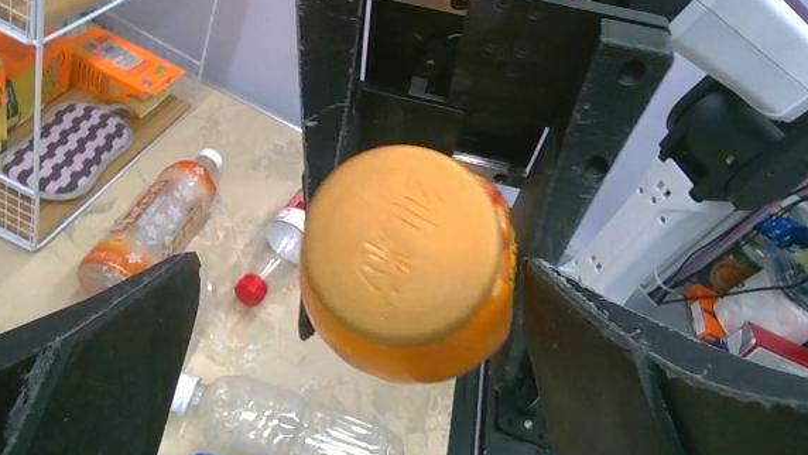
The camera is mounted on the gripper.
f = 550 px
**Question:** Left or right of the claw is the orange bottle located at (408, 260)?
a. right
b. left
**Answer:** a

